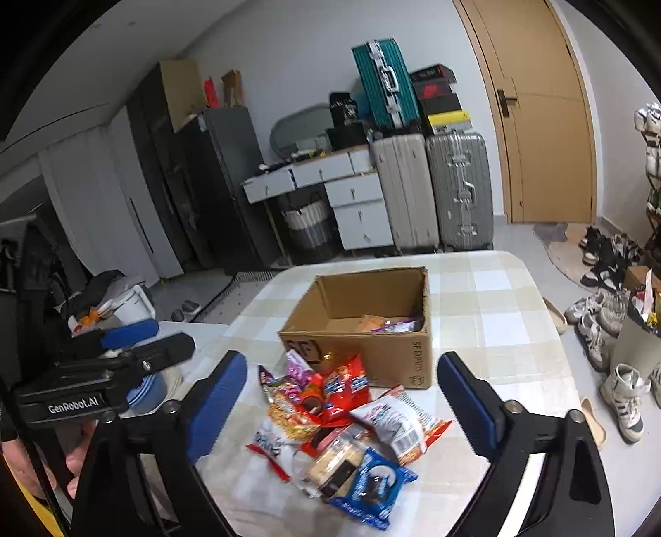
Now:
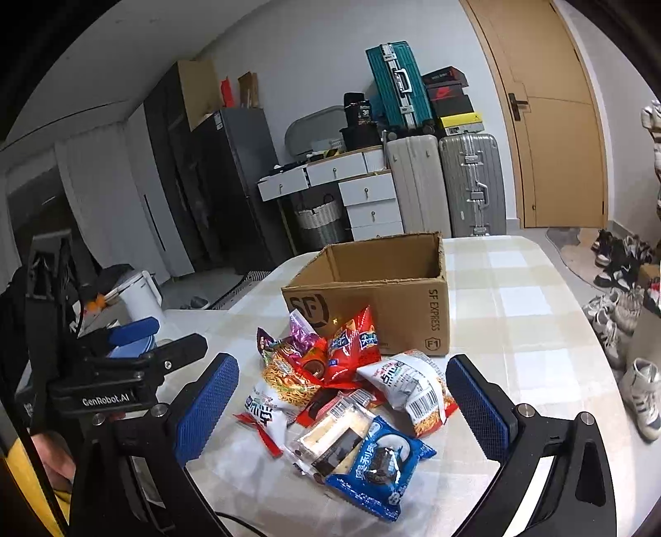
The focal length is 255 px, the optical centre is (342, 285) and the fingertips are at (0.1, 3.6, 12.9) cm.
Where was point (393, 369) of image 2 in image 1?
[381, 412]
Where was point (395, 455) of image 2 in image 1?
[383, 482]
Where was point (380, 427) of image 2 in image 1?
[371, 459]
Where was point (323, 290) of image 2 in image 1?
[316, 337]
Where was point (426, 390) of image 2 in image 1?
[408, 431]
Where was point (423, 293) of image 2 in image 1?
[408, 344]
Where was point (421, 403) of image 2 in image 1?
[404, 441]
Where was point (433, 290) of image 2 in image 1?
[417, 342]
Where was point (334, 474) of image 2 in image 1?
[336, 496]
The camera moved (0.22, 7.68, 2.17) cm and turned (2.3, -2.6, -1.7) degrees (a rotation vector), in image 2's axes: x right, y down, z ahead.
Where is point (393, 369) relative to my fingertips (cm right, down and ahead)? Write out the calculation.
Match in image 1: (381, 412)
Lens distortion: too large to triangulate
Depth by eye ≈ 23.8 cm
Right of the camera ≈ 5.0 cm
Down from the camera ≈ 8.2 cm
Offset = (right, down, depth) − fingertips = (5.0, 8.2, 23.8) − (0.1, 3.6, 12.9) = (4.9, 4.6, 10.9) cm
Between the fingers? no
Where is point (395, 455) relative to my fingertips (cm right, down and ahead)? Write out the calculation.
Match in image 1: (383, 482)
Lens distortion: too large to triangulate
Depth by eye ≈ 18.0 cm
Right of the camera ≈ 4.6 cm
Down from the camera ≈ 14.6 cm
Offset = (right, down, depth) − fingertips = (4.6, 14.6, 18.0) − (0.1, 3.6, 12.9) = (4.5, 11.0, 5.1) cm
Between the fingers? no
